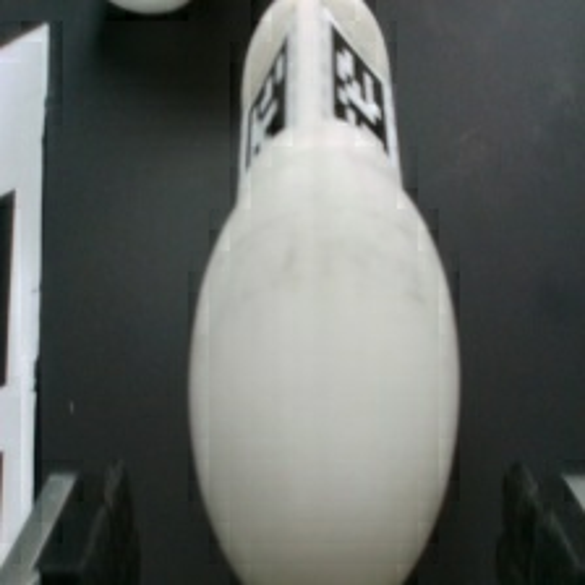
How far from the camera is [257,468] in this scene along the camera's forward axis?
71 millimetres

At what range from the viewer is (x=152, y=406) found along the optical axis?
135mm

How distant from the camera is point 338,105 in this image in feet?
0.32

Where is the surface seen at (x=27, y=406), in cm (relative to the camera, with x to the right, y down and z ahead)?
(-9.2, 2.3, 14.1)

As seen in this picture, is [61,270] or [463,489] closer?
[463,489]

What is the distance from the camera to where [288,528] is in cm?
7.0

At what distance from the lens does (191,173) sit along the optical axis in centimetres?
15.6

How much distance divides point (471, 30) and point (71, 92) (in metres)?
0.16

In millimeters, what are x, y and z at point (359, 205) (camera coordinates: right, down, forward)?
(12, -9, 78)

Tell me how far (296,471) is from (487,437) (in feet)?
0.24

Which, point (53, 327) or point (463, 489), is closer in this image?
point (463, 489)

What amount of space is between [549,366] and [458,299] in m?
0.03

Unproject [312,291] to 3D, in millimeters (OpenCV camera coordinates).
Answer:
(3, 0, 73)

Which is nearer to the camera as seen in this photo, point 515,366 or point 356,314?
point 356,314

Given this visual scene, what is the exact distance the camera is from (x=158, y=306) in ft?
0.47

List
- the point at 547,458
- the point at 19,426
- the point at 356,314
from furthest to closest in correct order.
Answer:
the point at 19,426 → the point at 547,458 → the point at 356,314

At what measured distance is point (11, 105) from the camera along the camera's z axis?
0.582ft

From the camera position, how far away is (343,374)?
0.07m

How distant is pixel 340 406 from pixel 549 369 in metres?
0.08

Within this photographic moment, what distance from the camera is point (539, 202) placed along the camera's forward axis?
0.436ft

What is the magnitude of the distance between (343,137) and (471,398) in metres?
0.07

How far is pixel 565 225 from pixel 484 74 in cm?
4.0

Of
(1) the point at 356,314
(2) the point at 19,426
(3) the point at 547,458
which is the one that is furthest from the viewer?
(2) the point at 19,426
